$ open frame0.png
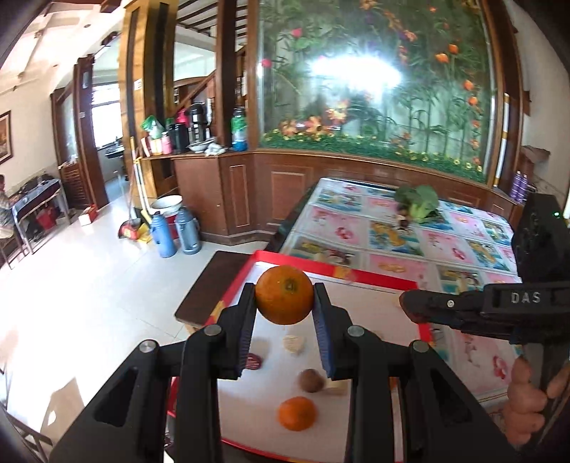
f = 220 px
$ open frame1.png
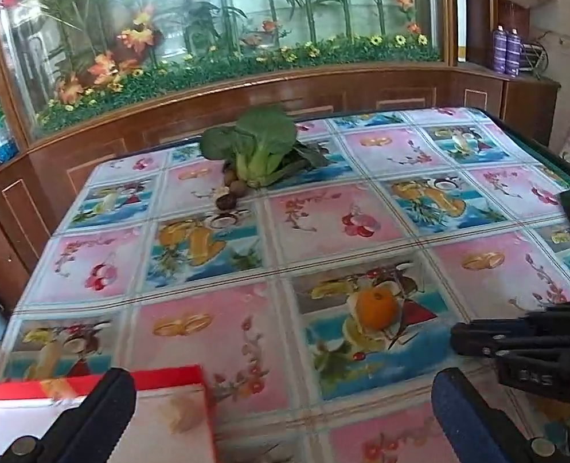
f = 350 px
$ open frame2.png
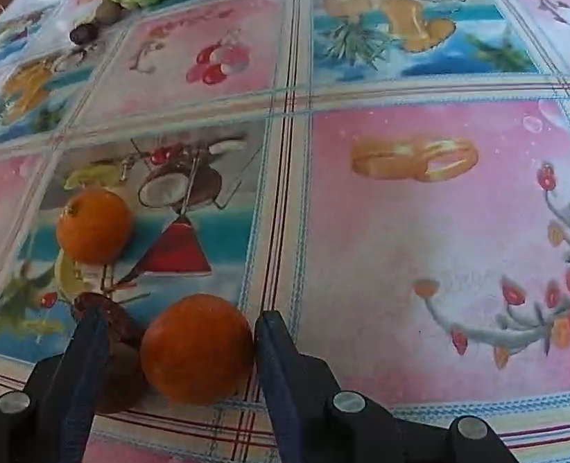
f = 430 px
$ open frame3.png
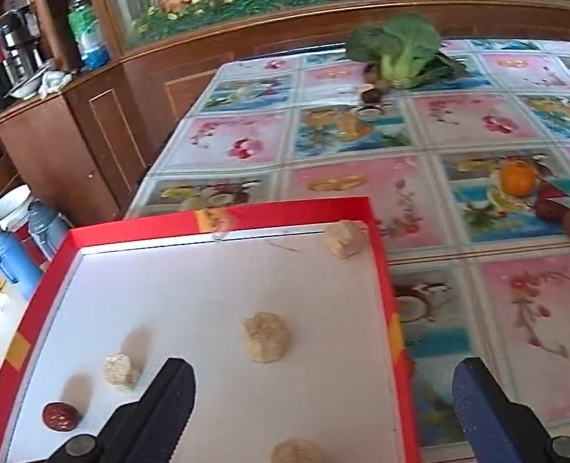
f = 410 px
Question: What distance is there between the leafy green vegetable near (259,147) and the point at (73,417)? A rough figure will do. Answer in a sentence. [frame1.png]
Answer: That's roughly 39cm.

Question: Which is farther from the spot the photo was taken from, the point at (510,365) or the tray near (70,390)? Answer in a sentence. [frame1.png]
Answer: My answer is the tray near (70,390).

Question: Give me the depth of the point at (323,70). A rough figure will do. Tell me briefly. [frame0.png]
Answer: Somewhere near 107cm.

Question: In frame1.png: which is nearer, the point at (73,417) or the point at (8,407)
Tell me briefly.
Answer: Closer: the point at (73,417)

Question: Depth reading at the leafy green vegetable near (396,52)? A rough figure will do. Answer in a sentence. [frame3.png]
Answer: It's about 47cm away.

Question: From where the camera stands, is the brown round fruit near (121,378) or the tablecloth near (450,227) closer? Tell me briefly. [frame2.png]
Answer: Closer: the brown round fruit

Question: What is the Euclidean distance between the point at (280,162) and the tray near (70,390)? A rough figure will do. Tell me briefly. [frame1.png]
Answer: Best guess: 35cm.

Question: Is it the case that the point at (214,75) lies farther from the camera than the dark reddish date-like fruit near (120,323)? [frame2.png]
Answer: Yes

